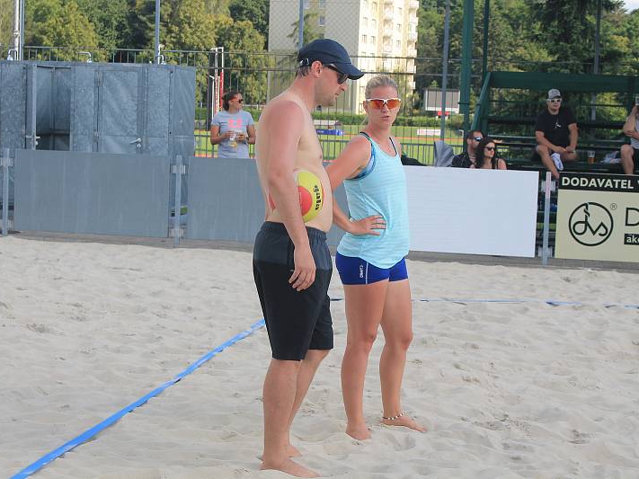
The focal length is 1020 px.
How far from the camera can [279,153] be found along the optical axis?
399 cm

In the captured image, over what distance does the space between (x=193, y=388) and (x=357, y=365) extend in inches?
56.8

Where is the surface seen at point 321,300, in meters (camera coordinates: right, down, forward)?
(0.01, 0.25, 4.20)

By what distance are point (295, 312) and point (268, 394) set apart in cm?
37

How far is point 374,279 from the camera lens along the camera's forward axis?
4.85 m

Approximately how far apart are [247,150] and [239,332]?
21.7 feet

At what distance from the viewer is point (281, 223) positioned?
4.13m

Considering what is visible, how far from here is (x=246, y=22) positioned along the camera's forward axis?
54.9m

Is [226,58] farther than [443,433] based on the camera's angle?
Yes

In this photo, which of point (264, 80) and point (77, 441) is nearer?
point (77, 441)

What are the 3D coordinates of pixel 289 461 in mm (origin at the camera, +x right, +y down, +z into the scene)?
(-126, 942, 4327)

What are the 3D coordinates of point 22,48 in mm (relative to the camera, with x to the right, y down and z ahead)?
(-5275, -3394, 18037)

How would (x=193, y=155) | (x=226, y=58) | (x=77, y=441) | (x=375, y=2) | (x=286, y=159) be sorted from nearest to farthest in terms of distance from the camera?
(x=286, y=159) → (x=77, y=441) → (x=193, y=155) → (x=226, y=58) → (x=375, y=2)

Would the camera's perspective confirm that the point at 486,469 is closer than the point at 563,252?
Yes

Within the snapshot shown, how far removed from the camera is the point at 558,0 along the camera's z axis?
86.3 feet

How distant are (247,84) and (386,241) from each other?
14642 mm

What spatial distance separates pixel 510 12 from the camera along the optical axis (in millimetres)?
49542

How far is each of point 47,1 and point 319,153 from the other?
201 ft

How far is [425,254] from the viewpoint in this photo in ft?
41.9

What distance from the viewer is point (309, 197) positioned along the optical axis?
414 cm

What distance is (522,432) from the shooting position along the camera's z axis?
210 inches

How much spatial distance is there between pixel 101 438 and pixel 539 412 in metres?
2.43

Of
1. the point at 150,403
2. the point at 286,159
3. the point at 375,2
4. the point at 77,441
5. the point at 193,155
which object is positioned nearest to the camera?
the point at 286,159
